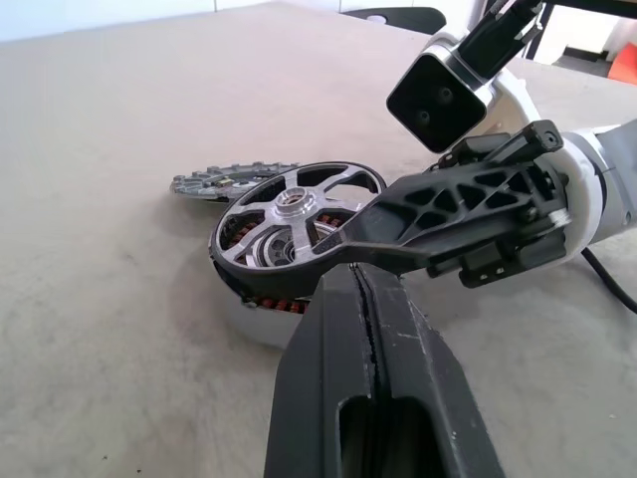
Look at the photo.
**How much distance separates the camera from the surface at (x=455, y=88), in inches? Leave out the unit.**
6.7

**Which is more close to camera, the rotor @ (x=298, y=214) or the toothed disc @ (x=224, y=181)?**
rotor

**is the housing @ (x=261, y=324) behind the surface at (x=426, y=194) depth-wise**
Yep.

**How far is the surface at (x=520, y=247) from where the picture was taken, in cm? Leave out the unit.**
15.1

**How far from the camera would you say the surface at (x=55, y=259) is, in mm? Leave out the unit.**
211

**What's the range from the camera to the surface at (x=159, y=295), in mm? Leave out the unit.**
196

